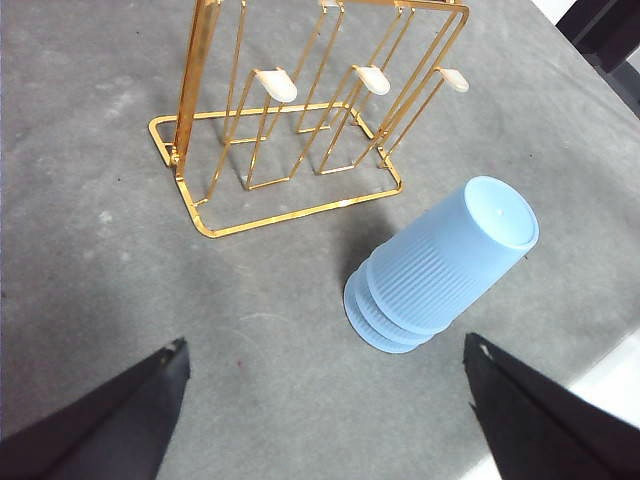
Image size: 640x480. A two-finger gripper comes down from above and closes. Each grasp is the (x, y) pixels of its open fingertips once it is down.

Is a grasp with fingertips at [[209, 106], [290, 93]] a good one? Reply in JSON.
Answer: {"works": true}

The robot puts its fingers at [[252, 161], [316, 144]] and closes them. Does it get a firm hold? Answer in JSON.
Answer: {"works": false, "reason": "slips"}

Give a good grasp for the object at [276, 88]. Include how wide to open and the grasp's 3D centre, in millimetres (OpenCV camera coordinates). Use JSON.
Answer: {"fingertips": [[223, 111], [291, 104]], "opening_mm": 52, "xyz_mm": [-46, -90, 306]}

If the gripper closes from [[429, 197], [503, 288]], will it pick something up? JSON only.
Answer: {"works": true}

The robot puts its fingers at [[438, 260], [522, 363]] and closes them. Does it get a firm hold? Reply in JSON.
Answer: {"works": false, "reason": "slips"}

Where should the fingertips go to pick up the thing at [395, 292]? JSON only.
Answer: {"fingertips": [[421, 196], [509, 294]]}

